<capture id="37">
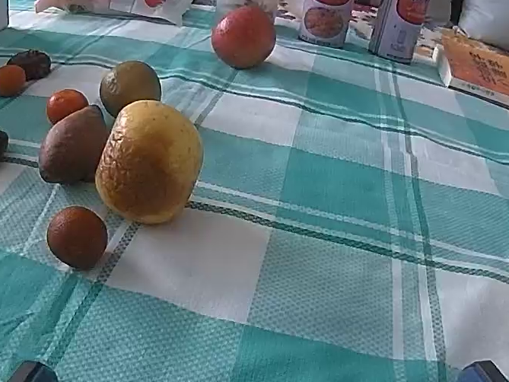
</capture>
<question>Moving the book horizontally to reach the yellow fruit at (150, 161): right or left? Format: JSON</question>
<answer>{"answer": "left"}</answer>
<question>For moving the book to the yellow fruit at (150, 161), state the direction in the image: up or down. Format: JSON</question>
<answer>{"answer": "down"}</answer>
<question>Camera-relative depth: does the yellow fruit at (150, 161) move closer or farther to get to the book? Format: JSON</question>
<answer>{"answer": "farther"}</answer>
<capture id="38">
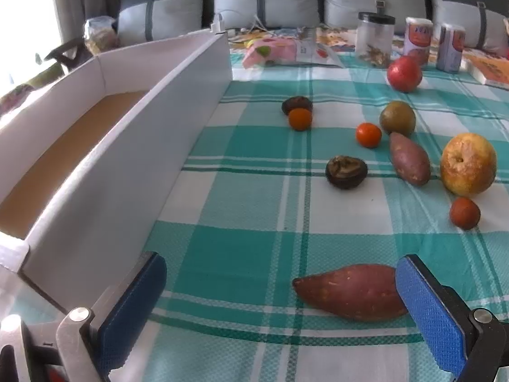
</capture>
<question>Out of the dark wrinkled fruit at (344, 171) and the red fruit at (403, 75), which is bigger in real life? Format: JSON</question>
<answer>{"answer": "red fruit"}</answer>
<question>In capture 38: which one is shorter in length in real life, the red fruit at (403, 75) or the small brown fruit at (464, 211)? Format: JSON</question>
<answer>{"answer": "small brown fruit"}</answer>
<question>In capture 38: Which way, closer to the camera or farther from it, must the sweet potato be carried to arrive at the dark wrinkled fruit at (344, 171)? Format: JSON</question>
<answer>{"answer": "farther"}</answer>
